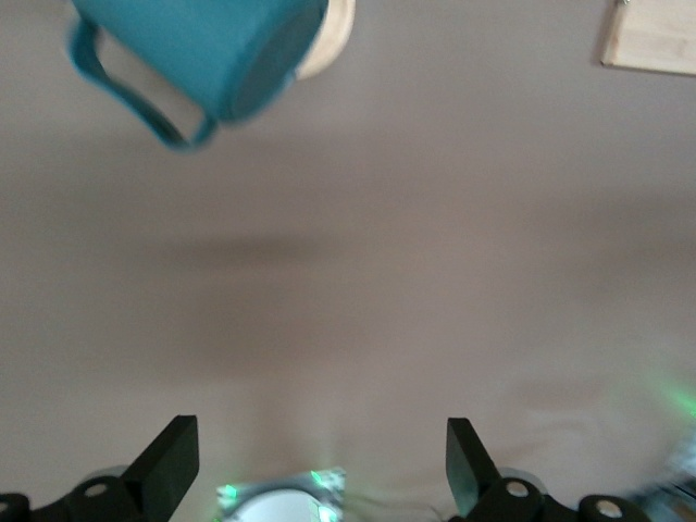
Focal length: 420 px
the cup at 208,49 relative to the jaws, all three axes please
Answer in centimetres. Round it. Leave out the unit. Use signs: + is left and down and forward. [+5, -15, +3]
